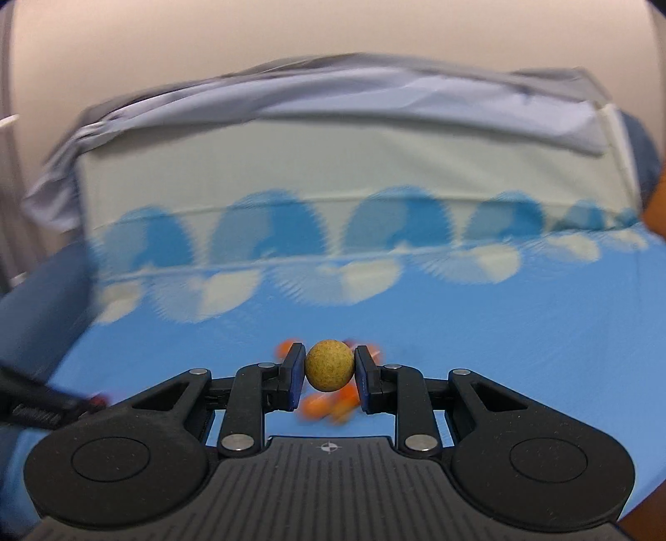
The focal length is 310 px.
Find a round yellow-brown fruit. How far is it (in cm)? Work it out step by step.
Pixel: (329, 361)
Endpoints: (329, 339), (329, 391)
Span in the image = 391 − 339 = 52 px
Actual span ≈ 2.3 cm
Depth = focal length × actual span ÷ span in the image = 310 × 2.3 ÷ 52 = 13.7 cm
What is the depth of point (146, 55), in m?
0.597
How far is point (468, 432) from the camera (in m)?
0.065
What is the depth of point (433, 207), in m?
0.683
